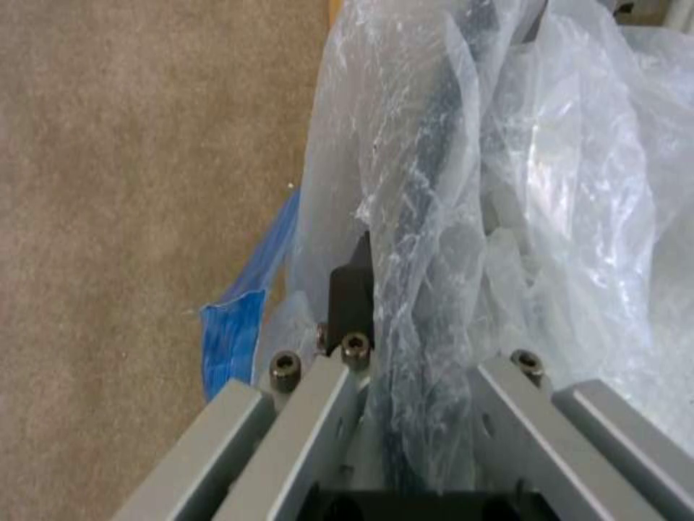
I want to know how far the point at (593, 474) is from the camera. Report lengths in m.
0.063
From the point at (297, 88), how far is the point at (285, 87)? Report lengths in m.
0.019
Depth reading at the point at (544, 420)? Report lengths in m.
0.074
please estimate depth for the point at (40, 39)
Report lengths in m.
0.496
